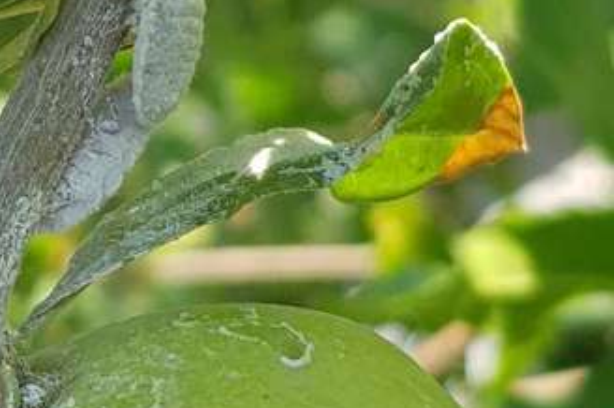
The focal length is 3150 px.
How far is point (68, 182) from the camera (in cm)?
19.4
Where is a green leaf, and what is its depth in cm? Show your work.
Location: (304, 160)
Opposite edges: (34, 313), (510, 85)
Size in the image = sqrt((510 - 34)^2 + (313 - 85)^2) = 528 px
True size: about 3.3 cm
Depth = focal length * true size / size in the image = 3150 * 3.3 / 528 = 19.7 cm
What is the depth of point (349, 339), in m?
0.192
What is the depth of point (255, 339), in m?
0.190
